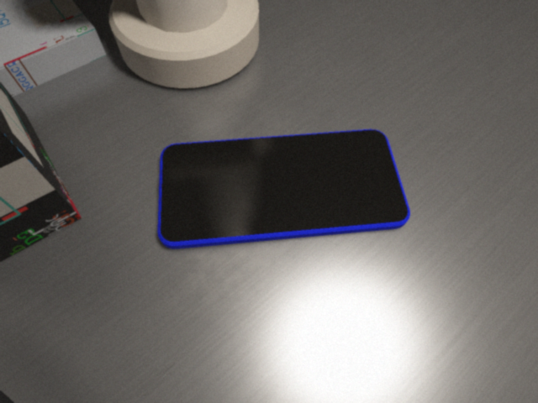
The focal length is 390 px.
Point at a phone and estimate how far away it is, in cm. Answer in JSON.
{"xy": [278, 188], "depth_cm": 25.6}
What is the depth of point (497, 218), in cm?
25.8
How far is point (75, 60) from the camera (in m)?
0.311
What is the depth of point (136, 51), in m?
0.283
